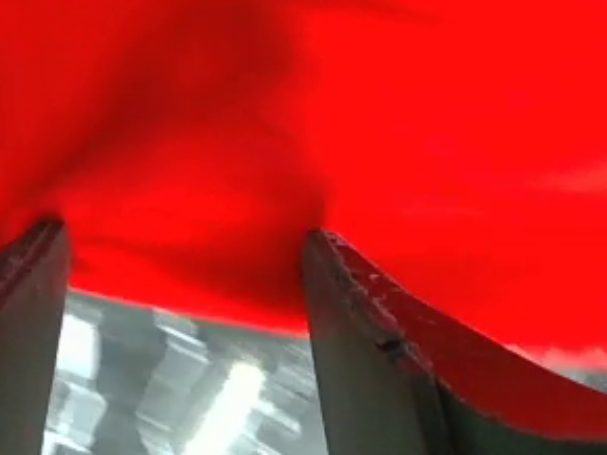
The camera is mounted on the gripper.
### What's nearer the camera in this picture, the surface at [91, 319] or the surface at [197, 80]?
the surface at [197, 80]

### Between the surface at [197, 80] and the surface at [84, 1], what's the distance (metres)?
0.024 meters

### Does the surface at [283, 235] lie farther from the camera than the surface at [84, 1]? (yes/no)
yes

